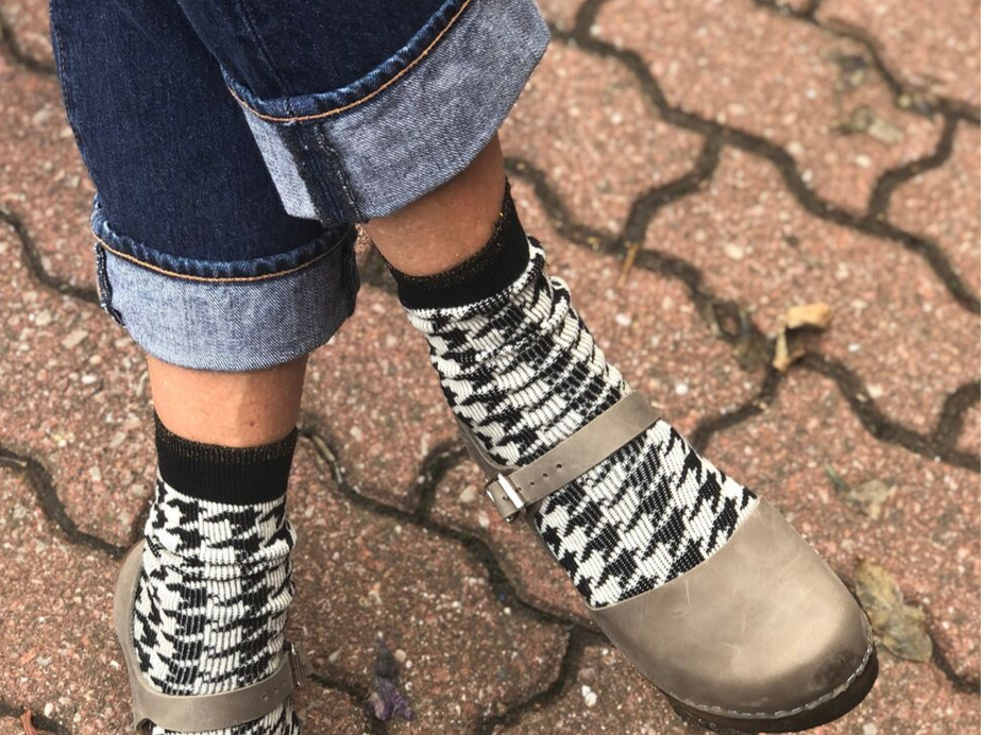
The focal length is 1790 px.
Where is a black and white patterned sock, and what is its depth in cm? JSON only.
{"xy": [218, 638], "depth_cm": 94.3}
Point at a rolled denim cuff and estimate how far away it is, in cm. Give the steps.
Position in the image: (226, 300)
Endpoints: (99, 292), (353, 304)
Size in the image = √((353 - 99)² + (304 - 292)²) = 254 px
True size ≈ 12.2 cm
Distance from the camera = focal length × true size / size in the image = 1790 × 12.2 / 254 = 86.0 cm
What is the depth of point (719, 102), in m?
1.298
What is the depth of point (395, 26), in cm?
73.5
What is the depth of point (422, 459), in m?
1.157
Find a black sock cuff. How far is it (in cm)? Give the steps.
Position in the image: (224, 467)
Endpoints: (157, 460), (289, 476)
Size in the image = √((289 - 157)² + (476 - 460)²) = 133 px
True size ≈ 6.7 cm
Distance from the camera = focal length × true size / size in the image = 1790 × 6.7 / 133 = 90.2 cm
